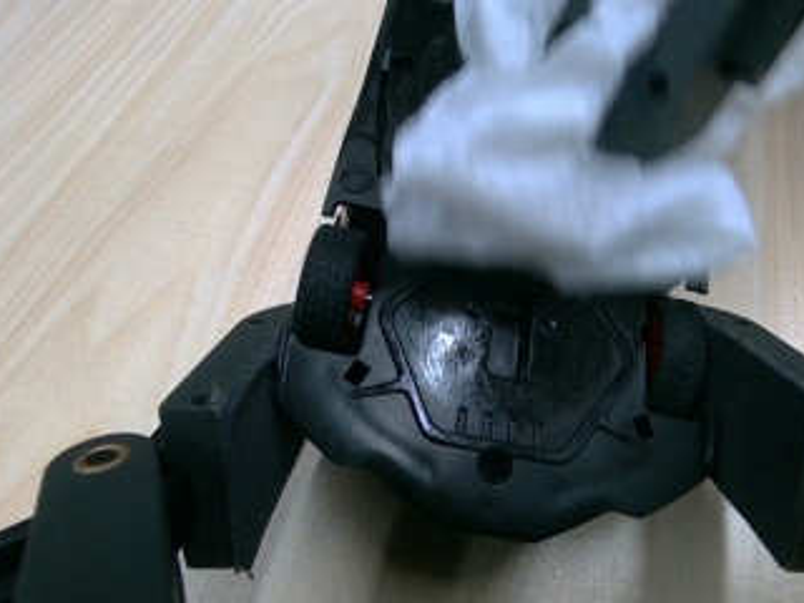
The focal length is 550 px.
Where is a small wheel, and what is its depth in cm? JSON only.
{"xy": [330, 282], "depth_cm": 7.7}
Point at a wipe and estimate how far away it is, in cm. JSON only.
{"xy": [506, 197], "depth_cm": 7.2}
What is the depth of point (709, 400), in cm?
7.8
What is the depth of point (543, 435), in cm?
7.2
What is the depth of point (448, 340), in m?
0.077
